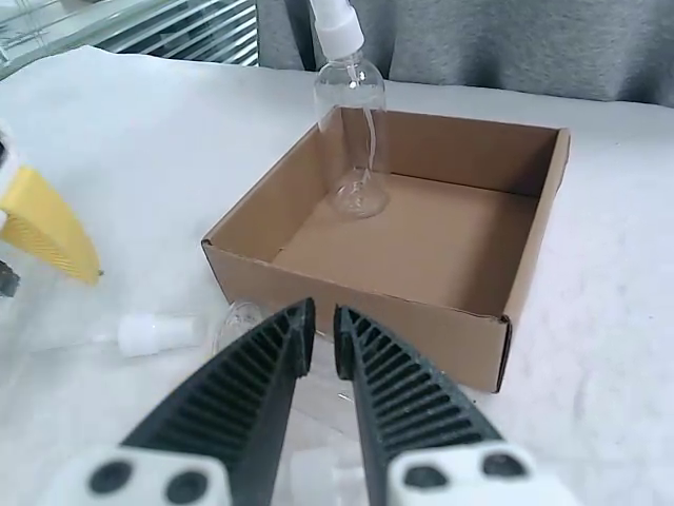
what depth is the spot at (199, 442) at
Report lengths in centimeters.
8.7
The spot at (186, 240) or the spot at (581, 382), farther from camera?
spot at (186, 240)
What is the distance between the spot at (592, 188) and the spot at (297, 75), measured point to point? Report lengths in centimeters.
35.4
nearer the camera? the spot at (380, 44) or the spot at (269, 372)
spot at (269, 372)
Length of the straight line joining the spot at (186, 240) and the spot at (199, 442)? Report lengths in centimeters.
28.0
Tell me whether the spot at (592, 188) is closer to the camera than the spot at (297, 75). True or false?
true
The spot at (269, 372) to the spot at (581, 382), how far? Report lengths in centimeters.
18.6
